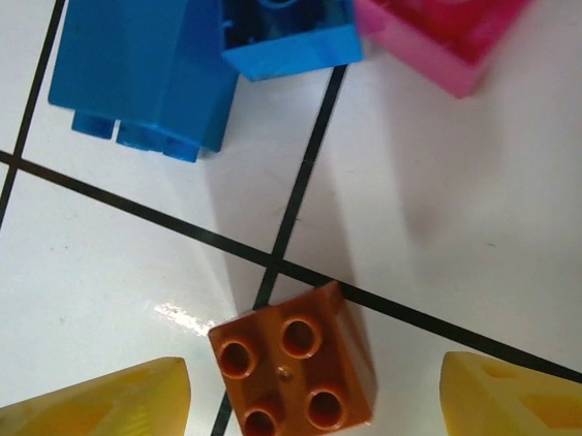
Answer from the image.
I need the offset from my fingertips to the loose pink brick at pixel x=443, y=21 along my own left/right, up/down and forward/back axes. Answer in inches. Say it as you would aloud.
One inch right / three inches up / one inch forward.
